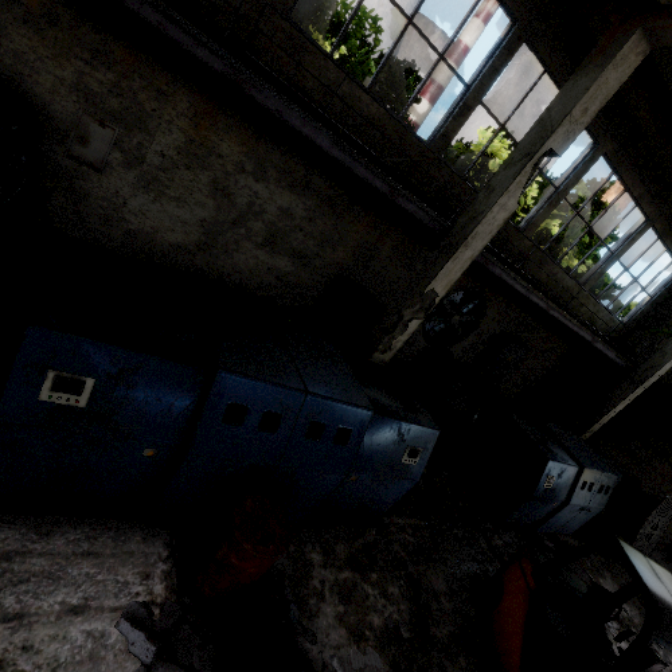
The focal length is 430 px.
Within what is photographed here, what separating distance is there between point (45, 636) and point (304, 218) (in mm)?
7909

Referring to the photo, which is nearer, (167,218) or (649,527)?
(167,218)

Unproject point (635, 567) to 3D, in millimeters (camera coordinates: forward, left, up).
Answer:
(4913, -3501, -2732)

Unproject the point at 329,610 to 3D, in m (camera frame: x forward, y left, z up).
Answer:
(4.84, 0.08, -3.20)

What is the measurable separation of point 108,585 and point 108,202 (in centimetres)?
645

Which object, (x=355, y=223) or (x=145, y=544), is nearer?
(x=145, y=544)

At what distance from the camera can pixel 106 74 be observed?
676 cm

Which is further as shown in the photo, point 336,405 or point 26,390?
point 336,405

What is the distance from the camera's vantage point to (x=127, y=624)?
3.57m

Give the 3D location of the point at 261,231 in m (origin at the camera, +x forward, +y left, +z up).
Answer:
(9.14, 1.57, 2.15)

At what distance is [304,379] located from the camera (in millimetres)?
4845

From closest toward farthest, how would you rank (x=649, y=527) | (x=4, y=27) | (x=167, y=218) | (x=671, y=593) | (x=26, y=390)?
(x=26, y=390) < (x=671, y=593) < (x=4, y=27) < (x=167, y=218) < (x=649, y=527)

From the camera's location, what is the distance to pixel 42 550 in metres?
3.65

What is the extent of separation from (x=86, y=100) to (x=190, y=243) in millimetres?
2786

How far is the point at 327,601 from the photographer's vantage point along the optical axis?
16.1ft

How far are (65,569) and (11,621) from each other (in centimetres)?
51

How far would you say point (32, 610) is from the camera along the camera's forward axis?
3.28 meters

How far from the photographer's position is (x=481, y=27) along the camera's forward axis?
81.0 meters

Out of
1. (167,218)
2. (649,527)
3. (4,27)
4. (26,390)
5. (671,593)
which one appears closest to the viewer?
(26,390)

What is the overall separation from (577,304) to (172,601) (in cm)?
1493

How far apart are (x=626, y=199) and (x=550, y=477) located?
78.3 m

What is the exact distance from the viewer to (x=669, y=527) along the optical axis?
14.3m

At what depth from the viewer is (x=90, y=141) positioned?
7.16 m
